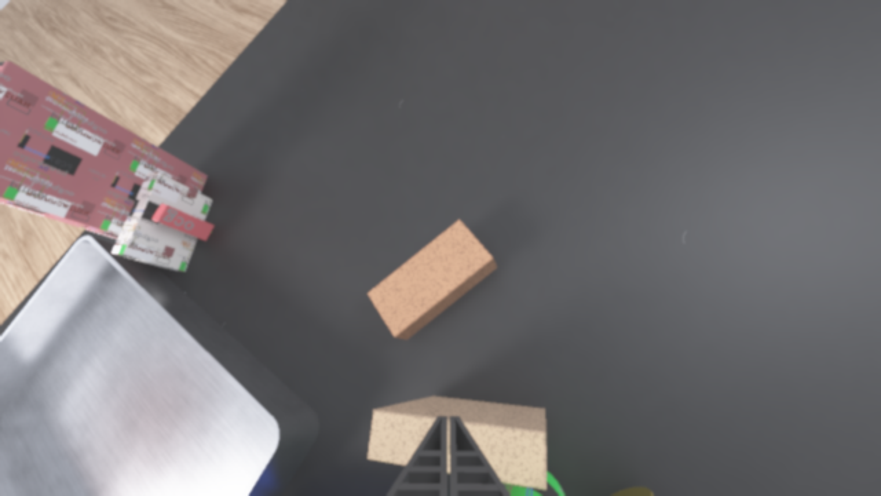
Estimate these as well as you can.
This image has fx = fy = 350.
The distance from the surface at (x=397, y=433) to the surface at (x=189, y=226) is 12.8 inches.
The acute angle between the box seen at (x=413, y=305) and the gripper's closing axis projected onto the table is 36 degrees.
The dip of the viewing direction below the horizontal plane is 65 degrees.
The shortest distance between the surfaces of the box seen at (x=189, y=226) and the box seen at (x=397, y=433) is 11.8 inches.
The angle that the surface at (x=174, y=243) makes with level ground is 90 degrees.
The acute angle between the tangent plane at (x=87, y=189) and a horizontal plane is 90 degrees.
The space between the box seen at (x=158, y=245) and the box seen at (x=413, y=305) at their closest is 9.2 inches.
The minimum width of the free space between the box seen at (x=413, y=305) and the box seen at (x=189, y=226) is 8.8 inches.
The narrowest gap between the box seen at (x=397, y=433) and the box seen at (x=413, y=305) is 1.9 inches.
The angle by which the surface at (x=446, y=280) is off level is 0 degrees.
